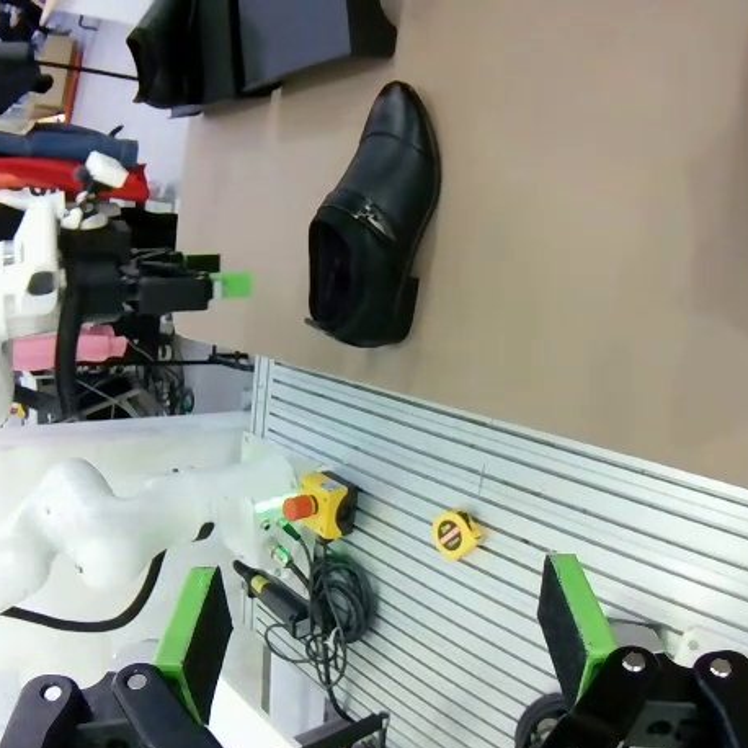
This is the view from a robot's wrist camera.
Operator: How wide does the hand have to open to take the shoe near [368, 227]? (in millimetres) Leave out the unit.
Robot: 100
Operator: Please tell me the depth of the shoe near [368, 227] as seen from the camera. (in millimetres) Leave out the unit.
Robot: 528
